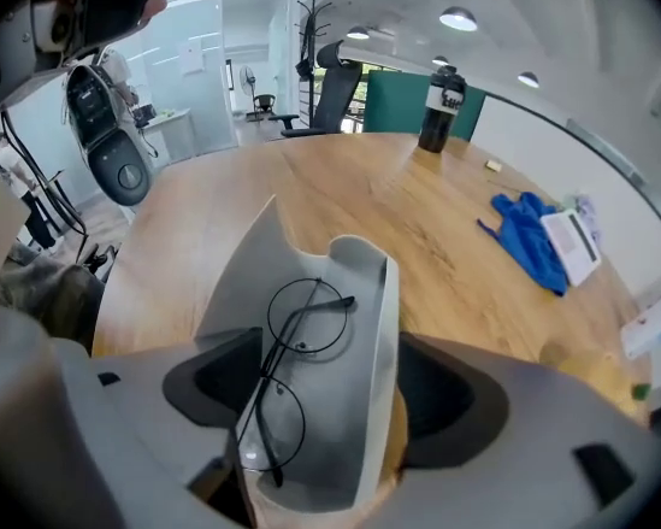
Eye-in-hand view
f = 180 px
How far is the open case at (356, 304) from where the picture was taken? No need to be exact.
5 inches.
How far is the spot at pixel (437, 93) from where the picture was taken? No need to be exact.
10 inches.
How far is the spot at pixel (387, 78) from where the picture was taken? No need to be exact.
25 inches.
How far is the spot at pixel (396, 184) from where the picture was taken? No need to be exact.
10 inches.
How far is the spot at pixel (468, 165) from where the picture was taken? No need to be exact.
13 inches.
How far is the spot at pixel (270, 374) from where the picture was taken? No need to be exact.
4 inches.
